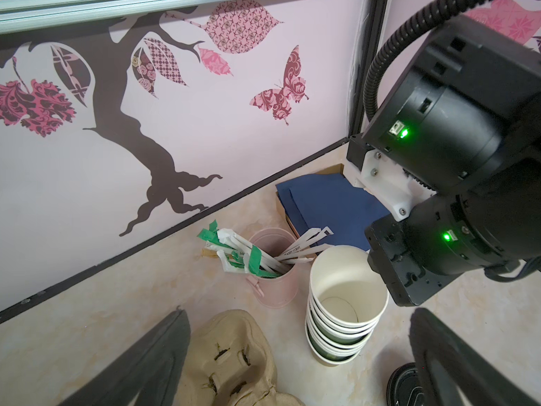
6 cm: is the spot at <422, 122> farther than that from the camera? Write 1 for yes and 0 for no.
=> 1
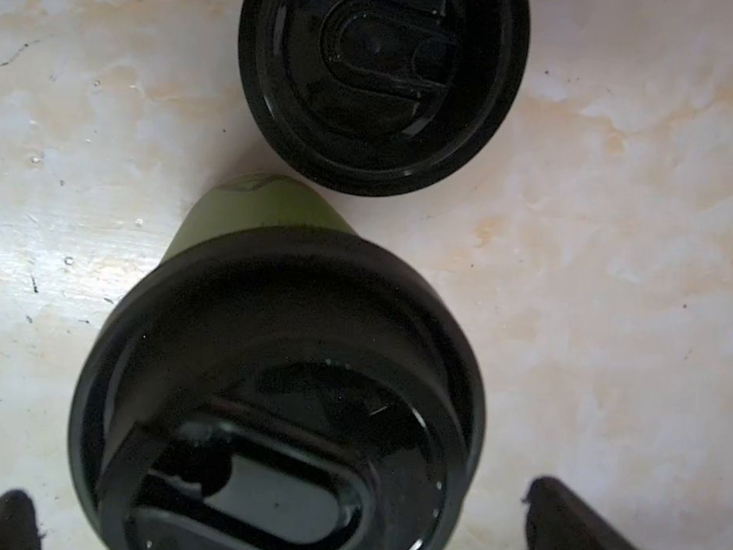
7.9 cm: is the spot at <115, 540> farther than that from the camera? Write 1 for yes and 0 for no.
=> 1
